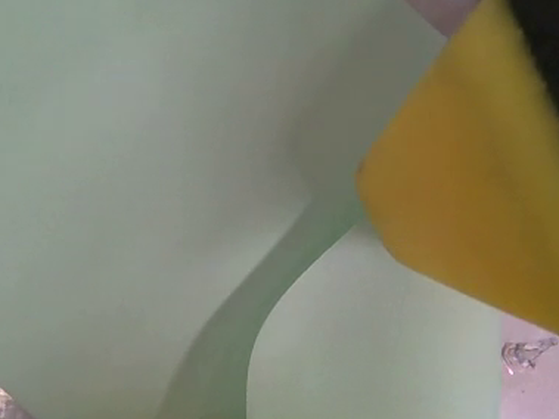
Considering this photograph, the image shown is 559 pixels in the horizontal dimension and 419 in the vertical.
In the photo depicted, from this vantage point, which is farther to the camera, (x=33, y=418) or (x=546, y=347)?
(x=546, y=347)

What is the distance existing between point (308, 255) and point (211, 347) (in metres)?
0.02

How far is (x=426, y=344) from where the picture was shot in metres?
0.10

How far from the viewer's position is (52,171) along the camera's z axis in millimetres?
90

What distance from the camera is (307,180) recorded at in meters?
0.10

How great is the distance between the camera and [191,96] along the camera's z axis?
98 millimetres

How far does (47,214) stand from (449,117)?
2.49 inches

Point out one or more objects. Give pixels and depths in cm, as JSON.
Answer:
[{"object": "pale green paper", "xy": [47, 115], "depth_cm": 9.1}]

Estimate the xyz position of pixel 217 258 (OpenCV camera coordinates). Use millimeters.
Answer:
(-10, 8, 96)

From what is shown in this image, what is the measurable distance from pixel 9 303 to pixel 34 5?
0.05 metres

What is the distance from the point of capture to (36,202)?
89mm

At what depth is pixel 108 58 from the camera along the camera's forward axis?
0.10 m

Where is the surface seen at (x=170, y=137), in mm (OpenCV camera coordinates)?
(-18, -12, 96)

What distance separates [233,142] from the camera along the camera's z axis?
9.9cm

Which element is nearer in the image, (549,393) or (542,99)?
(542,99)

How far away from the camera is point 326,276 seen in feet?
0.33

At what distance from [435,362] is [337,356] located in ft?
0.06

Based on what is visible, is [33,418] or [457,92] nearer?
[457,92]
